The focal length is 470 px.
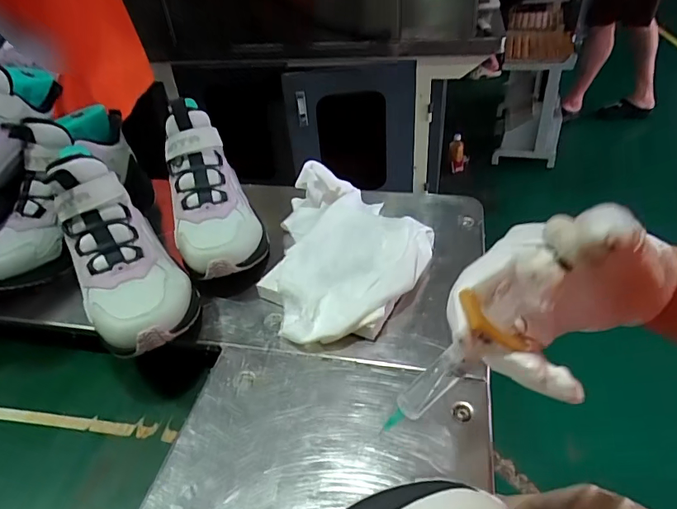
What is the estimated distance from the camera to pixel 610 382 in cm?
56.9

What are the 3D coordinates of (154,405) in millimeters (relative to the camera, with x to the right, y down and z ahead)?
(-167, 137, 426)

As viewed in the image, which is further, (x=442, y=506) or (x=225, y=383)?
(x=225, y=383)

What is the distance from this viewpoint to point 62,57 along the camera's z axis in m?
0.827

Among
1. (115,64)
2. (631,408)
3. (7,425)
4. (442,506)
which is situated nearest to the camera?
(442,506)

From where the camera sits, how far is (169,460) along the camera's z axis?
1.133ft

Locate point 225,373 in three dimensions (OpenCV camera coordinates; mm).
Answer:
(-98, 103, 407)

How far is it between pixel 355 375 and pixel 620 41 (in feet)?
8.915

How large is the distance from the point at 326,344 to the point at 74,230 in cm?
25.4

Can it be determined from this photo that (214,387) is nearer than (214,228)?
Yes

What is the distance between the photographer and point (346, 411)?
37.1 cm

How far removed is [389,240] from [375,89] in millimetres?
1214

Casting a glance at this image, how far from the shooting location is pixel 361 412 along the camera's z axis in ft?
1.210

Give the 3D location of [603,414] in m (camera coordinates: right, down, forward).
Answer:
(0.326, 0.197, 0.577)

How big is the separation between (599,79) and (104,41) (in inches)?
97.80

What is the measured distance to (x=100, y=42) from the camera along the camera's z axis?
0.861m

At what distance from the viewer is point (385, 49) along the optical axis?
1.381m

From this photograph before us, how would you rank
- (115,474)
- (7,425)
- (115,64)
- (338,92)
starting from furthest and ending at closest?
(338,92), (115,64), (7,425), (115,474)

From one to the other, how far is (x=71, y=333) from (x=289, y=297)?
0.747 feet

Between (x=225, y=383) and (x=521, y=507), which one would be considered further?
(x=521, y=507)

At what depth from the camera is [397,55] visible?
4.768 feet

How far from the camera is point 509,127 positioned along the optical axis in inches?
84.11

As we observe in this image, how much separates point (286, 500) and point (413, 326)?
0.615 ft
